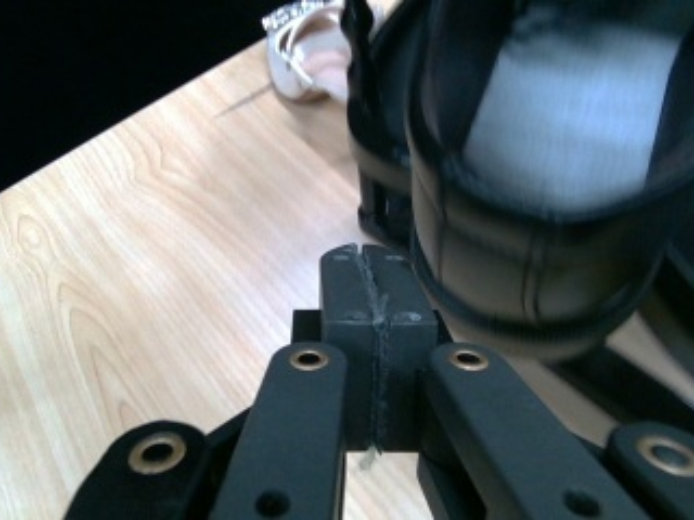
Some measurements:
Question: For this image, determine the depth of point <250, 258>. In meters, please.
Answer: 0.331 meters

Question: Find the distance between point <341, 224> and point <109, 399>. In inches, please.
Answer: 7.5 inches

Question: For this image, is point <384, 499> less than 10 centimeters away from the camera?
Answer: no

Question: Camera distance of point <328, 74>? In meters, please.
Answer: 0.356 meters

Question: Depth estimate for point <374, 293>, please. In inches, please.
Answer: 3.6 inches

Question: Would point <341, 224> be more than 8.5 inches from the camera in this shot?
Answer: yes

